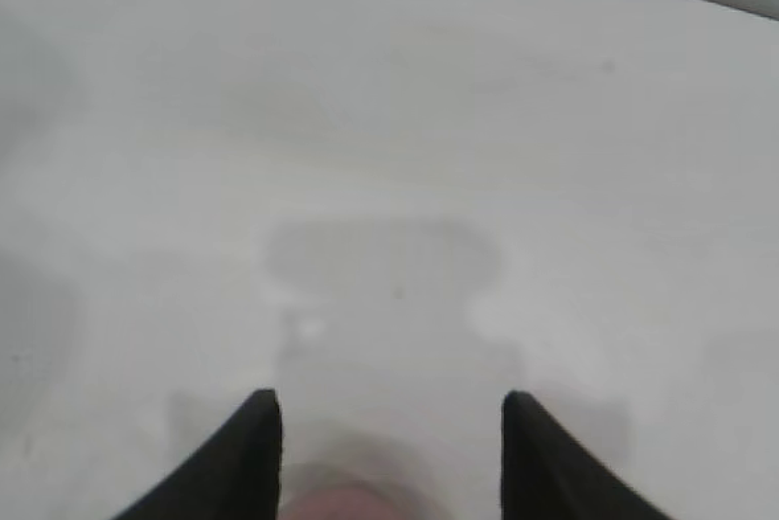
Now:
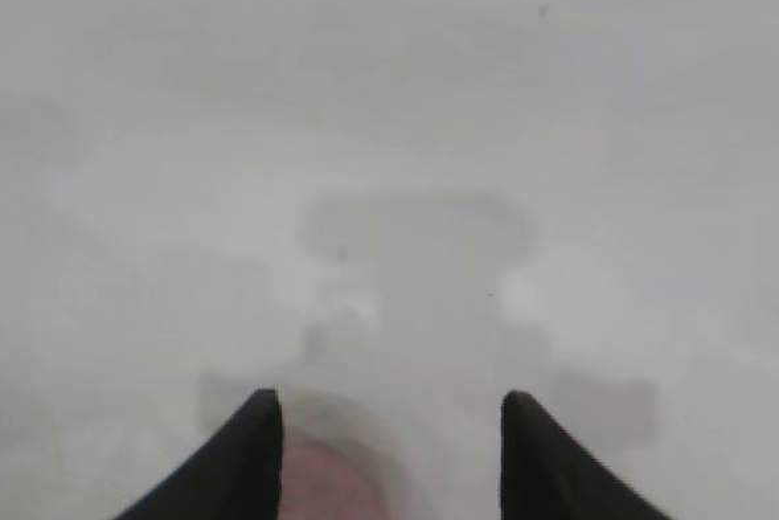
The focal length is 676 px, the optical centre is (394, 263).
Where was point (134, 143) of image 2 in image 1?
[194, 169]
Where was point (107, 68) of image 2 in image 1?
[172, 91]
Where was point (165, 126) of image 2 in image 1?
[228, 154]
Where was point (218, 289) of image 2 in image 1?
[271, 322]
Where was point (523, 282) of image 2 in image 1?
[580, 332]
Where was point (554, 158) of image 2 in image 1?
[617, 210]
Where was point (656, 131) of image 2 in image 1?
[718, 190]
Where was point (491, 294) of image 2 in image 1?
[548, 342]
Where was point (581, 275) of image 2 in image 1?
[639, 329]
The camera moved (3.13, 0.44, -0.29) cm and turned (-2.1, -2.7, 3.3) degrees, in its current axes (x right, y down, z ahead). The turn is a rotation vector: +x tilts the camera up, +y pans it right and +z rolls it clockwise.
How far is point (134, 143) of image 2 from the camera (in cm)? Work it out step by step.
Same point in image 1: (194, 169)
Lens distortion: small
Corrected for the turn = (194, 169) rotated by (2.1, 2.7, -3.3) degrees = (221, 156)
Parallax in x = 221 − 134 = 87 px
Pixels from centre = 221 − 394 = -173 px
Depth = (focal length × move right − pixels from centre × move ahead) ÷ parallax = (676 × 3.13 − (-173) × (-0.29)) ÷ 87 = (2115.88 − 50.17) ÷ 87 = 2065.71 ÷ 87 = 23.7 cm
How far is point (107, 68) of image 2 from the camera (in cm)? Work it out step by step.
Same point in image 1: (172, 91)
Lens distortion: small
Corrected for the turn = (172, 91) rotated by (2.1, 2.7, -3.3) degrees = (195, 79)
Parallax in x = 195 − 107 = 88 px
Pixels from centre = 195 − 394 = -199 px
Depth = (focal length × move right − pixels from centre × move ahead) ÷ parallax = (676 × 3.13 − (-199) × (-0.29)) ÷ 88 = (2115.88 − 57.71) ÷ 88 = 2058.17 ÷ 88 = 23.4 cm
